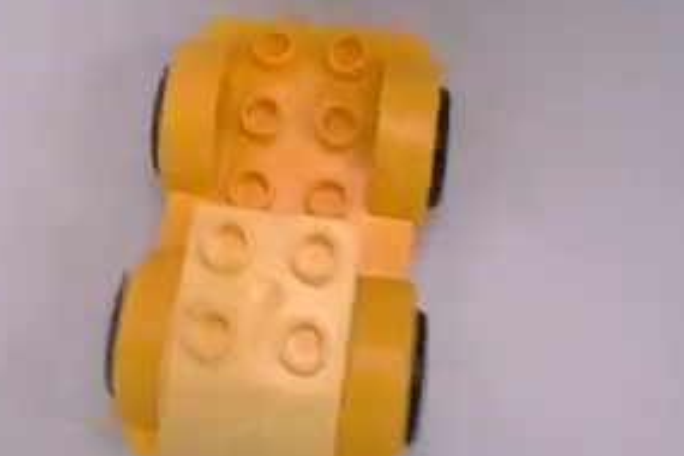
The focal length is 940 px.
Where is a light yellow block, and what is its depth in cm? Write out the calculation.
Location: (255, 358)
Edge pixels: (168, 334), (346, 356)
Size in the image = √((346 − 168)² + (356 − 334)²) = 179 px
Real size ≈ 3.2 cm
Depth = focal length × real size ÷ size in the image = 940 × 3.2 ÷ 179 = 16.8 cm
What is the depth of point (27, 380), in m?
0.204
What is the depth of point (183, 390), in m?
0.166
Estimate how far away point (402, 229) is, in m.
0.189
